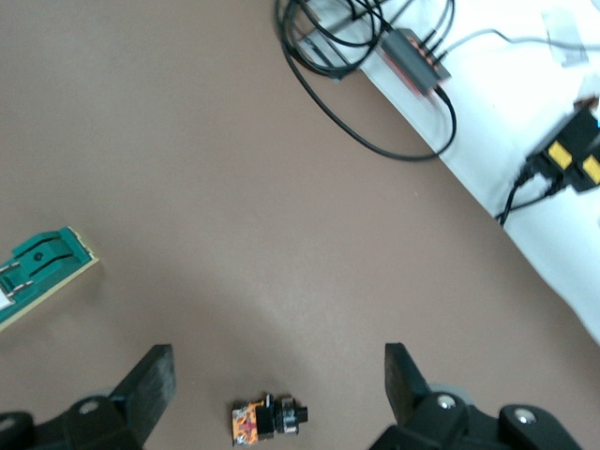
Q1. The gripper must shift which way to line up with the small black-and-orange push button located at x=269, y=421, left or right?
A1. left

Q2. Estimate how much forward motion is left before the fingertips draw level with the small black-and-orange push button located at x=269, y=421. (in centimetres) Number only.
A2. 17.8

